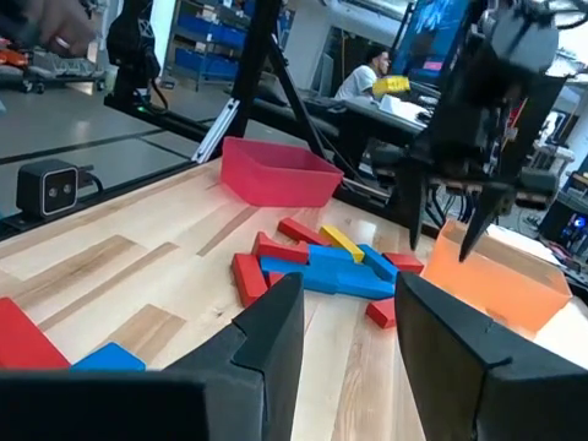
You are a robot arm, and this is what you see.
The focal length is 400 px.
For this image, determine the depth of the point at column 554, row 273. A rough figure will do.
=> It's roughly 57 cm from the lens.
how far the point at column 223, row 74 from the point at column 554, row 273
A rough figure will do.
=> Somewhere around 469 cm.
Tell me the distance between the camera and the point at column 223, row 74. A rough figure will do.
=> Estimated at 473 cm.
How far off is the point at column 86, row 352 from whoever took this picture? A rough figure will do.
=> That's 28 cm.
